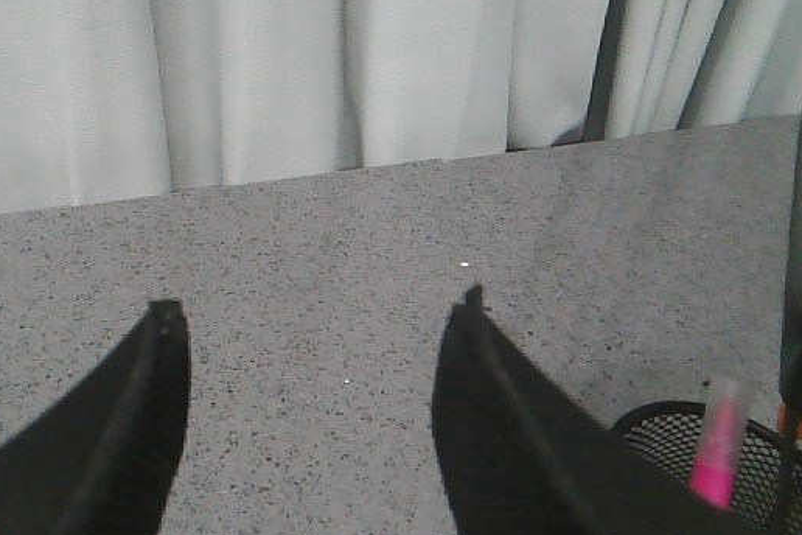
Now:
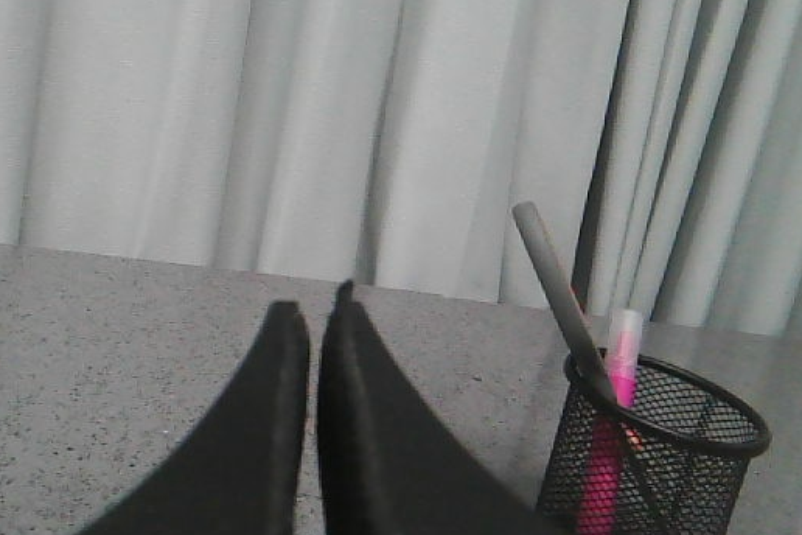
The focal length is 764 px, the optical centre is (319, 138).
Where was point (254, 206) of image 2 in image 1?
[204, 112]
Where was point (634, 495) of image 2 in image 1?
out of view
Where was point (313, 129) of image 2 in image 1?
[255, 19]
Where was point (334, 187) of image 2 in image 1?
[297, 75]
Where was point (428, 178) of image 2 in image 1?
[411, 38]
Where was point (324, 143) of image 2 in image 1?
[273, 30]
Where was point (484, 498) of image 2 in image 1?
on the gripper
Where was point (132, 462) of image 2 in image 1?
out of view
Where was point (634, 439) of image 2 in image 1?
out of view
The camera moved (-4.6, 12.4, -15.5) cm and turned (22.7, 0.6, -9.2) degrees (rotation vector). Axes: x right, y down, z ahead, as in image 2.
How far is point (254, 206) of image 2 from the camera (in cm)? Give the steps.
In image 1: (204, 112)
Lens distortion: small
Corrected for the turn = (204, 112) rotated by (-22.7, -0.6, 9.2) degrees = (169, 405)
Parallax in y = 405 - 206 = 199 px
Pixels from centre = 405 - 138 = 267 px
Depth = (focal length × move down - pixels from centre × move ahead) / parallax = (764 × 12.4 - 267 × (-15.5)) / 199 = (9473.6 - (-4138.5)) / 199 = 13612.1 / 199 = 68.4 cm
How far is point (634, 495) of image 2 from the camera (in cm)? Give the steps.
In image 1: out of view, so can't triangulate
Estimated depth ≈ 33.1 cm
